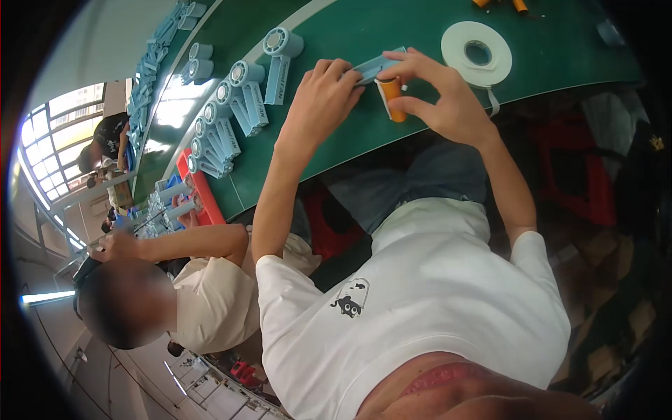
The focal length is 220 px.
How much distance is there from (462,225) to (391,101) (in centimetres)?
34.5

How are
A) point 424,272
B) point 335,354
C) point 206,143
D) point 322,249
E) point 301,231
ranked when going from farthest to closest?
1. point 322,249
2. point 301,231
3. point 206,143
4. point 424,272
5. point 335,354

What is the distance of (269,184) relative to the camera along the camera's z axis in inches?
11.95

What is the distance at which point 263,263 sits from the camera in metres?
0.347

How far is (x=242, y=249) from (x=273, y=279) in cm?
20.2

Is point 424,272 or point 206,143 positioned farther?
point 206,143

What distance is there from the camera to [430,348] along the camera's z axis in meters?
0.166

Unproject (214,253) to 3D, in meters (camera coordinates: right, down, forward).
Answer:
(-0.283, 0.091, 0.408)

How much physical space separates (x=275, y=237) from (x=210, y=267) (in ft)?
0.707

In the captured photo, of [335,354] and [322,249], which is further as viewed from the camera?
[322,249]

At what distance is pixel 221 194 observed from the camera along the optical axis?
0.555 m

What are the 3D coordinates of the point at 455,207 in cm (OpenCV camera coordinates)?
(27.5, -1.1, 47.8)

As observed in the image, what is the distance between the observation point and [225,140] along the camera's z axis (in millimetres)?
422

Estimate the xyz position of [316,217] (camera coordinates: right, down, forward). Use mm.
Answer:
(-111, 21, 903)

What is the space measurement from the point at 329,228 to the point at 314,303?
1.880 feet

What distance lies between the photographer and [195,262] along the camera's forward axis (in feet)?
2.233

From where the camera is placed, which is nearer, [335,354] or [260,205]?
[335,354]

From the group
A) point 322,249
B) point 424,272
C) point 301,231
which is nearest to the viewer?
point 424,272

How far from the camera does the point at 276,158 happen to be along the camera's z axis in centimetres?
27.7

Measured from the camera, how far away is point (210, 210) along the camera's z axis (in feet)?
1.829

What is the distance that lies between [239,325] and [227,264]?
0.547 ft

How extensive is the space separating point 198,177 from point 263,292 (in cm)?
45.2

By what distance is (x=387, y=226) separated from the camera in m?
0.528
